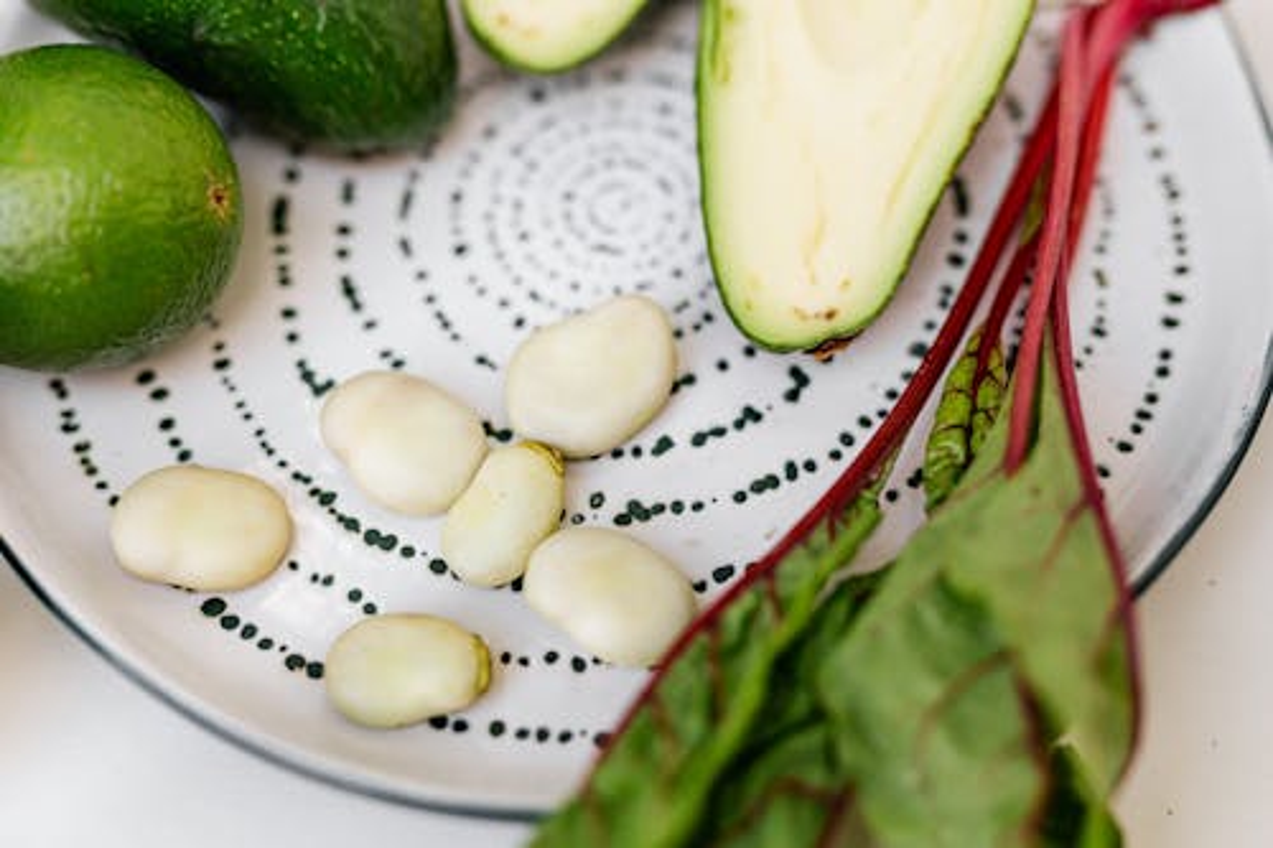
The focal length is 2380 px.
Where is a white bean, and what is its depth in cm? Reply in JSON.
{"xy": [199, 528], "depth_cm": 33.9}
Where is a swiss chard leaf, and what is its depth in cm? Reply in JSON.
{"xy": [989, 655], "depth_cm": 29.3}
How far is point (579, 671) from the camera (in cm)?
33.5
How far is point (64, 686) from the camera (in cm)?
34.5
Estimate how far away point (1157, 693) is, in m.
0.35
